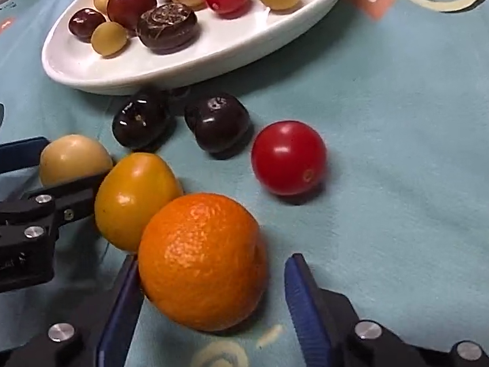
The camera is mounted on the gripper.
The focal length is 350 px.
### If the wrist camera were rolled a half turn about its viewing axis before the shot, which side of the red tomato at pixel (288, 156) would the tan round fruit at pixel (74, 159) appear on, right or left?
right

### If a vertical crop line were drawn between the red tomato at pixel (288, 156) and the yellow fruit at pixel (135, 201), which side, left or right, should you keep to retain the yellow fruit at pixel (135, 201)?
left

